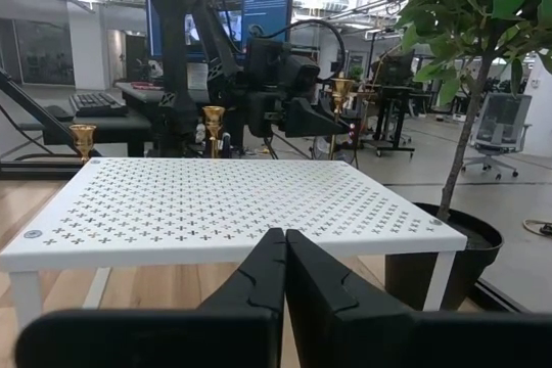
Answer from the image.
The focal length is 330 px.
How far is the stem @ (483, 75) from where the fingertips are?
Around 335 mm to the stem @ (483, 75).

